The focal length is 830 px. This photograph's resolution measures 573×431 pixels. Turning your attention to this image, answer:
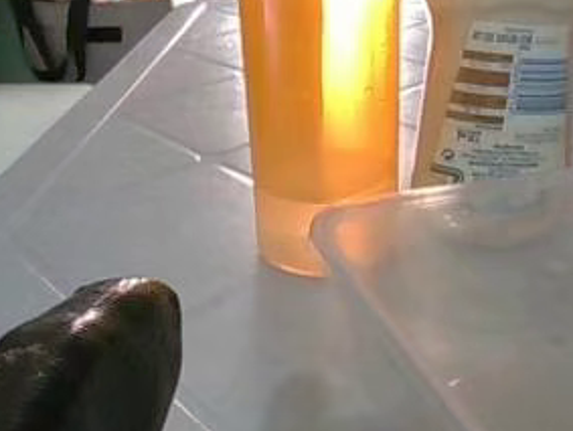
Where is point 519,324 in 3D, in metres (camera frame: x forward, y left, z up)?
(0.254, -0.074, -0.035)

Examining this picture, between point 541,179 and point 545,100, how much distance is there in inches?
1.24

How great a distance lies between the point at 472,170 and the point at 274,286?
0.082 metres

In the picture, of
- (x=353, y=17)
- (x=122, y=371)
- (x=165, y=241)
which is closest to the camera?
(x=122, y=371)

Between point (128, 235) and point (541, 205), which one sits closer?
point (541, 205)

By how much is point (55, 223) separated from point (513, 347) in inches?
7.91

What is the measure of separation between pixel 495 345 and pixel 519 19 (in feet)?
0.354

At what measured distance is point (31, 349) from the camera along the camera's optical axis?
78mm

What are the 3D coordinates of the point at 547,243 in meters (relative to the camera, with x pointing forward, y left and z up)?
(0.274, -0.089, -0.010)

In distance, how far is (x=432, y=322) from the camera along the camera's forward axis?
25.9cm

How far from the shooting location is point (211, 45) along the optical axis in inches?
25.18

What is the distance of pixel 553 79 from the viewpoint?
0.913 feet

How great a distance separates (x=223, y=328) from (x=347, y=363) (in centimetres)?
4.6

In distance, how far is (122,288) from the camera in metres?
0.097

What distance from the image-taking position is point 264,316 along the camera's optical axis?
0.274m

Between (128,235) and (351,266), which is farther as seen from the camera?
(128,235)

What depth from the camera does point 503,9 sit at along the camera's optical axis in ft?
0.880

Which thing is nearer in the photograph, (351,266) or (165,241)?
(351,266)

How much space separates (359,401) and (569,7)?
5.83 inches

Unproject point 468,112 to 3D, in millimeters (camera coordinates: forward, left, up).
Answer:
(285, -64, 36)

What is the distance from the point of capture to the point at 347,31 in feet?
0.862

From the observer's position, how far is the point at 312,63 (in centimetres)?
26.6

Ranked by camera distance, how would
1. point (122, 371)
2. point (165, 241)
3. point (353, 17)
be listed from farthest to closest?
point (165, 241) → point (353, 17) → point (122, 371)
